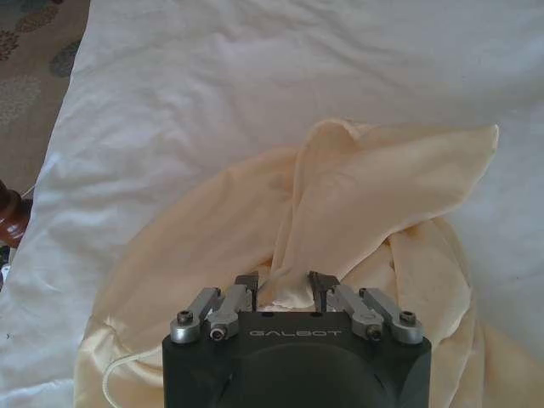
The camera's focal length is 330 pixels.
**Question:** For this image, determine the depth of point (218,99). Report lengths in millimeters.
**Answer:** 488

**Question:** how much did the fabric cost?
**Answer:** can't tell from a photo

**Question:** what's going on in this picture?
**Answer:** a black and silver robot gripper is over a crumpled pale peach piece of fabric lying on a white sheet.

